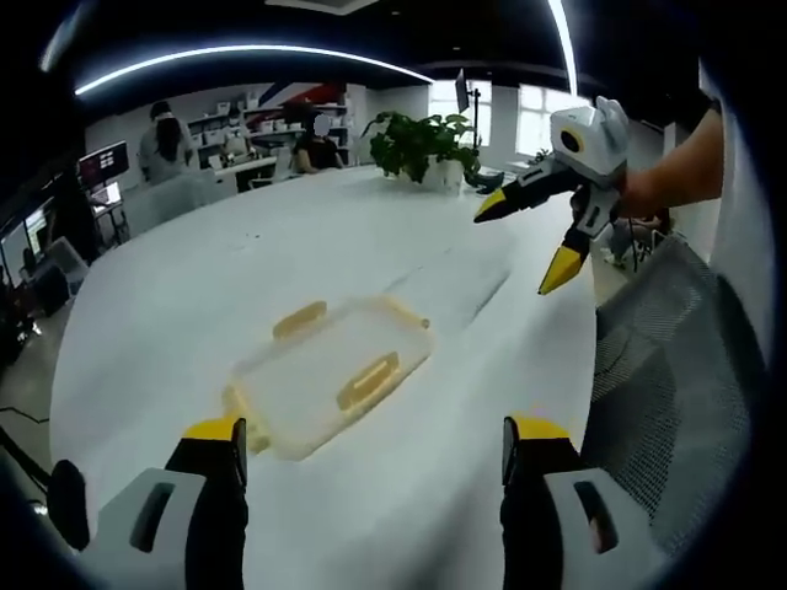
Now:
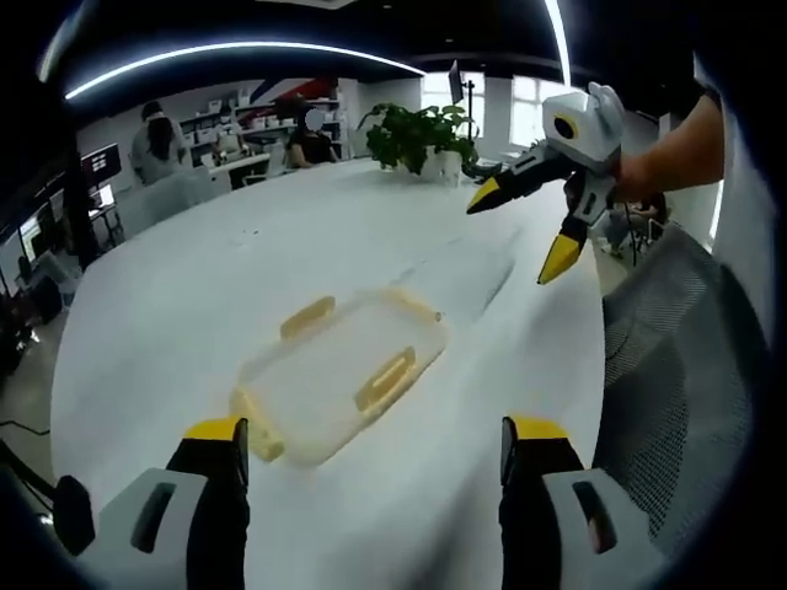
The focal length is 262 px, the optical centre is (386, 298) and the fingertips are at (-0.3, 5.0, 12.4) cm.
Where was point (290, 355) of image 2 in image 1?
[282, 356]
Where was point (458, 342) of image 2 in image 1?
[444, 348]
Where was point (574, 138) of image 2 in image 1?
[580, 151]
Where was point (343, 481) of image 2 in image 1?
[331, 477]
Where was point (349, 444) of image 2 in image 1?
[331, 442]
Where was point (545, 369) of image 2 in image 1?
[533, 378]
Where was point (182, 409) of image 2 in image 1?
[178, 403]
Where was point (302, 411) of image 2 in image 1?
[289, 408]
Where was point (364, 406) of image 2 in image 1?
[346, 406]
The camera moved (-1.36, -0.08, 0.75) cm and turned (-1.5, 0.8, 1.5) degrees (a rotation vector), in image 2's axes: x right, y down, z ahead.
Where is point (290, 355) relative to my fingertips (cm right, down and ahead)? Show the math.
Match in image 1: (282, 356)
Lens distortion: too large to triangulate
Estimated depth ≈ 22.3 cm
Right of the camera ≈ -8.7 cm
Down from the camera ≈ 5.2 cm
From the fingertips = (right, down, depth) - fingertips = (-8.7, 5.2, 22.3) - (-0.3, 5.0, 12.4) = (-8.4, 0.2, 9.9) cm
If I closed now, would that point be between the fingertips? no
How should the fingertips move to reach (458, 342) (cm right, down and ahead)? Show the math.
Match in image 1: (444, 348)
Lens distortion: small
Without the rotation = (444, 348) rotated by (1.5, -0.8, -1.5) degrees = (441, 339)
Shift in x = 441 - 458 = -17 px
Pixels from centre = 441 - 386 = 55 px
Depth = (focal length · move right - pixels from centre · move ahead) / shift = (262 · (-1.36) - 55 · 0.75) / (-17) = (-356.32 - 41.25) / (-17) = -397.57 / (-17) = 23.4 cm
Right of the camera ≈ 6.7 cm
Down from the camera ≈ 4.1 cm
From the fingertips = (right, down, depth) - fingertips = (6.7, 4.1, 23.4) - (-0.3, 5.0, 12.4) = (7.0, -0.9, 11.0) cm
If I closed now, would that point be between the fingertips? no
